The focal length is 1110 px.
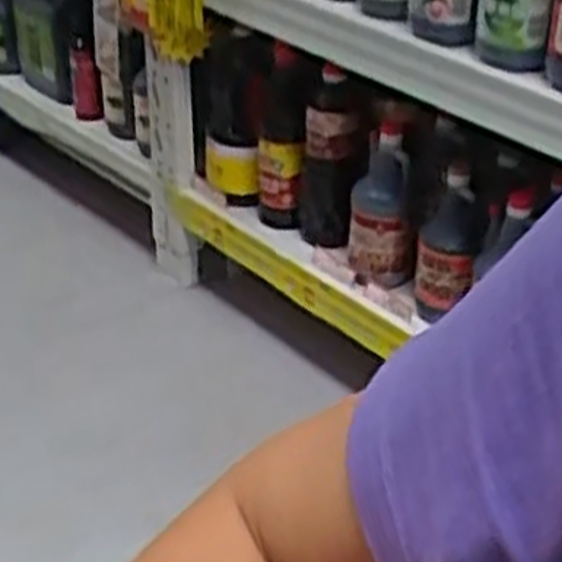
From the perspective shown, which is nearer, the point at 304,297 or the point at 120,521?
the point at 120,521

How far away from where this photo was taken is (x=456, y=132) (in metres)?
1.46

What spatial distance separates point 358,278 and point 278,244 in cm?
13.8

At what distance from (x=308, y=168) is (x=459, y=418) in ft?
4.11

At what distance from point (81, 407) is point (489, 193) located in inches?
25.43

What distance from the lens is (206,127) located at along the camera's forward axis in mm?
1645

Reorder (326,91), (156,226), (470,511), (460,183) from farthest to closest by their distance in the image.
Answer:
(156,226)
(326,91)
(460,183)
(470,511)

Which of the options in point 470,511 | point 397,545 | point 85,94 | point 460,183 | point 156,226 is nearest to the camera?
point 470,511

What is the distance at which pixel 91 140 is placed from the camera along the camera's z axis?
1.86 m

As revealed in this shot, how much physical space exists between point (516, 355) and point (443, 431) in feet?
0.10

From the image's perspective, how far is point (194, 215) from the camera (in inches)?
65.48

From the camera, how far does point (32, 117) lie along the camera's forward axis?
1936mm

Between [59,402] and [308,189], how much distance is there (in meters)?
0.46

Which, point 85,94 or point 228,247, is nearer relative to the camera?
point 228,247

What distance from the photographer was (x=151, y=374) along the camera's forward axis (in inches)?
65.99

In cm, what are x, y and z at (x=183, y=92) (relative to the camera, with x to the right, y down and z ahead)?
(-14.4, -27.7, 164.6)

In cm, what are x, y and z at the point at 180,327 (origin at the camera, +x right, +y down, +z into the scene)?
(-15.6, 7.3, 171.2)

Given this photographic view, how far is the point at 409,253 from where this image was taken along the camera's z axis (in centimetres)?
146.5

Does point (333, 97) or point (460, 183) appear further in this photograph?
point (333, 97)

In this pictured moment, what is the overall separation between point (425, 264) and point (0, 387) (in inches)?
25.45

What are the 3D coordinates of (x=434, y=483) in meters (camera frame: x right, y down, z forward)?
(0.041, 0.054, 0.290)

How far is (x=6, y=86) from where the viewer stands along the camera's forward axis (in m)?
2.06

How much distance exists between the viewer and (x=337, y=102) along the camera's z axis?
4.957 feet
